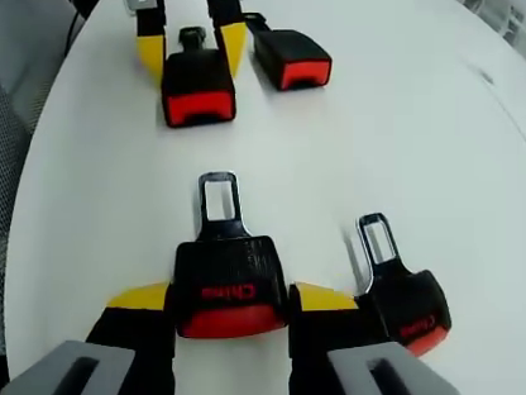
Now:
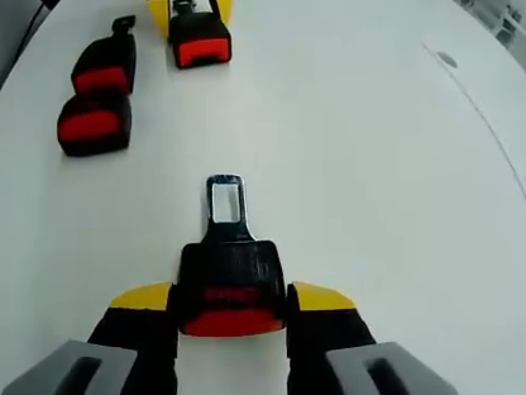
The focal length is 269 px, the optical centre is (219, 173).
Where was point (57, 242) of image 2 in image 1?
hidden
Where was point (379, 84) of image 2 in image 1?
[442, 105]
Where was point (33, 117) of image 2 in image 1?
[100, 138]
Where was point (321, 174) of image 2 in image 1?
[425, 197]
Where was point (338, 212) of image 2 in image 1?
[442, 232]
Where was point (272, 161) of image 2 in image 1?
[388, 188]
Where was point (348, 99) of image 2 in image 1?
[425, 122]
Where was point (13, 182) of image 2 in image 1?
[89, 223]
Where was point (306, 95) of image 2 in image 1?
[394, 119]
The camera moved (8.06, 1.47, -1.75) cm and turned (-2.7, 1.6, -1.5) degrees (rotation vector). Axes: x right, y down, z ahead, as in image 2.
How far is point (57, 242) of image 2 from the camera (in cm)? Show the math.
In image 1: hidden, so can't triangulate
Depth ≈ 15.1 cm
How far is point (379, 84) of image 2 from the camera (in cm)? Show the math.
In image 1: (442, 105)
Lens distortion: too large to triangulate
Depth ≈ 24.7 cm
